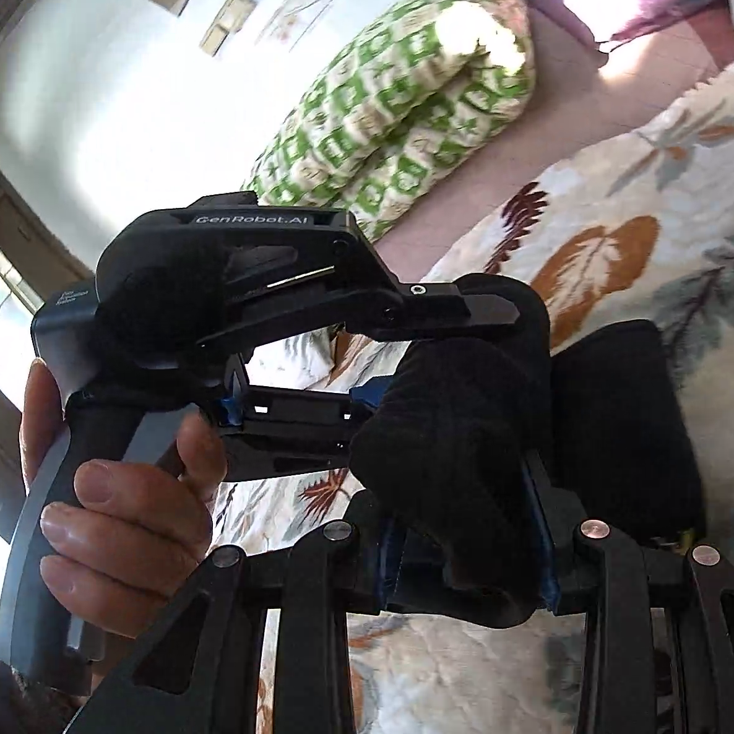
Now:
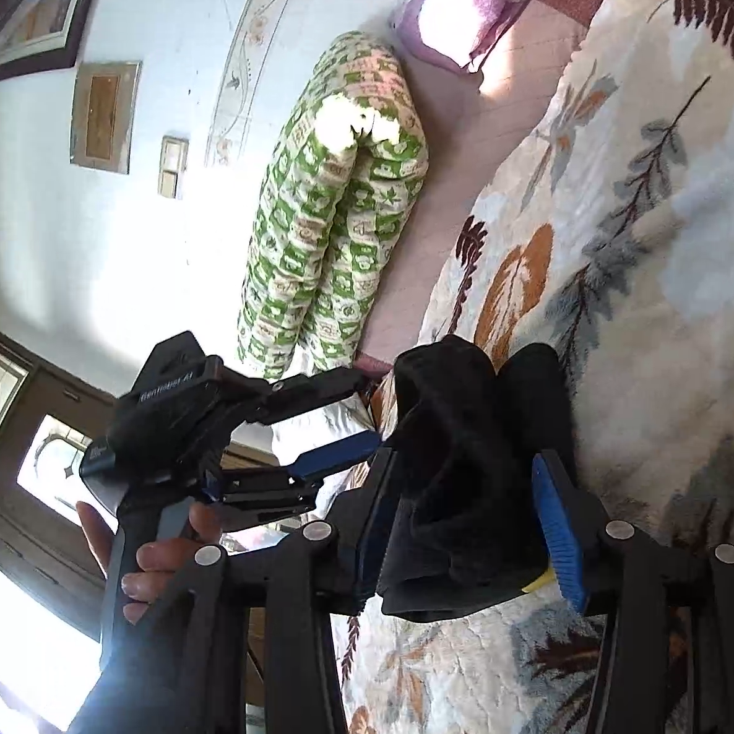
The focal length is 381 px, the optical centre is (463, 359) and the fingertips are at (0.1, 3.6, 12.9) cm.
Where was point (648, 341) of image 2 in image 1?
out of view
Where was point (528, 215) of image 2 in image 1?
[620, 202]
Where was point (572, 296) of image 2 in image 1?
[694, 290]
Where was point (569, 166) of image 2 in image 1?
[687, 175]
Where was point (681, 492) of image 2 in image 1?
out of view
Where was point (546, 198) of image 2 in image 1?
[648, 193]
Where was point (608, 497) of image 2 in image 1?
[725, 497]
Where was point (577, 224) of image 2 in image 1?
[696, 229]
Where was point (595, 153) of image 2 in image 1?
[725, 175]
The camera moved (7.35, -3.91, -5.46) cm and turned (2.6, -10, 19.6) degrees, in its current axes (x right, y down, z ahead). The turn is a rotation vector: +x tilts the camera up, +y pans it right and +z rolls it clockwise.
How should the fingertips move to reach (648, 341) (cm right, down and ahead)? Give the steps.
Same point in image 1: out of view, so can't triangulate
Depth by eye ~ 15.3 cm
Right of the camera ~ 8.2 cm
Down from the camera ~ -0.8 cm
Offset = (right, down, depth) - fingertips = (8.2, -0.8, 15.3) - (0.1, 3.6, 12.9) = (8.1, -4.4, 2.4) cm
Between the fingers? no
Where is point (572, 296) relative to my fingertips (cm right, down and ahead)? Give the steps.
Same point in image 1: (694, 290)
Lens distortion: too large to triangulate
Depth by eye ~ 22.4 cm
Right of the camera ~ 6.7 cm
Down from the camera ~ -3.8 cm
Offset = (right, down, depth) - fingertips = (6.7, -3.8, 22.4) - (0.1, 3.6, 12.9) = (6.6, -7.4, 9.5) cm
Between the fingers? no
